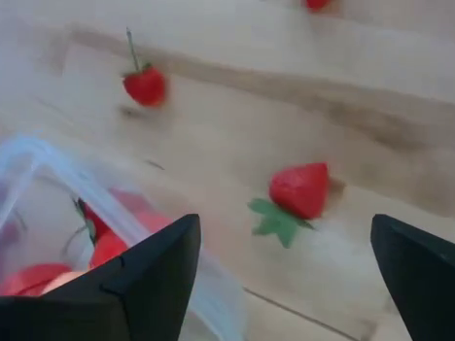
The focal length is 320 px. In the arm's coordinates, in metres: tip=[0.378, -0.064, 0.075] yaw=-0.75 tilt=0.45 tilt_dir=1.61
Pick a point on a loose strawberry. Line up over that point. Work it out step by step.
Loose strawberry: at (301, 188)
Spot straight below the gripper: (323, 202)
Gap right in the image ≈ -0.010 m
Gap up in the image ≈ 0.007 m
Image right, in the arm's axes = (cos(yaw), sin(yaw)) = (cos(-0.75), sin(-0.75)) = (0.732, -0.682)
Image up, in the arm's axes = (-sin(yaw), cos(yaw)) = (0.682, 0.732)
Move = gap right × image right + gap up × image up = -0.010 × (0.732, -0.682) + 0.007 × (0.682, 0.732) = (-0.003, 0.012) m
New position = tip + move = (0.378, -0.064) + (-0.003, 0.012) = (0.375, -0.052) m
Distance to move = √((-0.003)² + 0.012²) = 0.012 m
Lined up already (within 0.02 m)? 0.012 < 0.02, so yes
